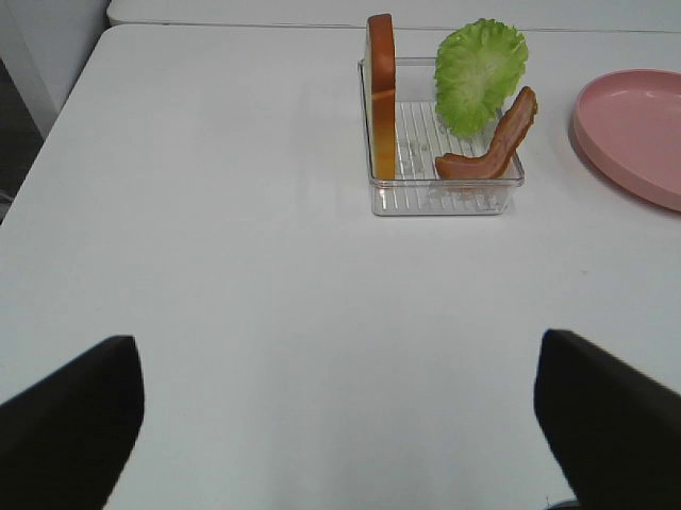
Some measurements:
Input: The round pink plate — depth? In inches, please.
Output: 21.7in.
Input: Point to the frilly green lettuce leaf, then give the depth in inches.
Output: column 479, row 74, 21.4in
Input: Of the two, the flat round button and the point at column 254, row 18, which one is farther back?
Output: This photo doesn't show any flat round button.
Input: What is the distance between the camera and the point at column 462, row 371? In inches, please.
Output: 15.2in.
Input: Of the point at column 254, row 98 and the point at column 46, row 394, is the latter farther from the camera? (yes/no)
Output: No.
Input: Where in the image do you see a curled brown-red meat strip, and how far from the camera (in inches)?
Output: column 495, row 143, 19.7in
